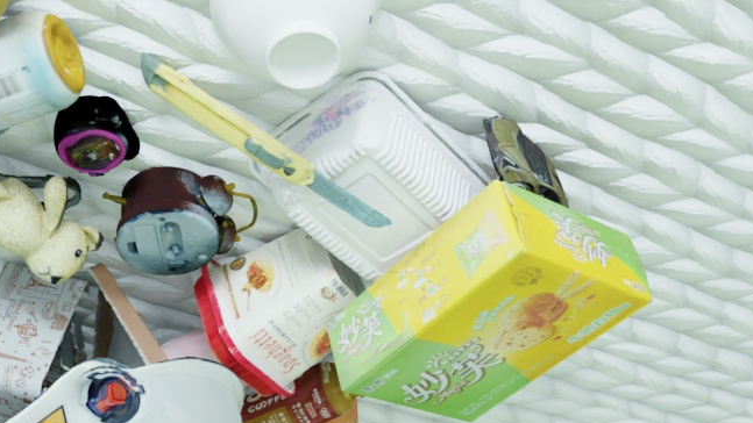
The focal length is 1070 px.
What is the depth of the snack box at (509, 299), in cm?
85.3
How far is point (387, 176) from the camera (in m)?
0.81
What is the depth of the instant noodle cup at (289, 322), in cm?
93.0
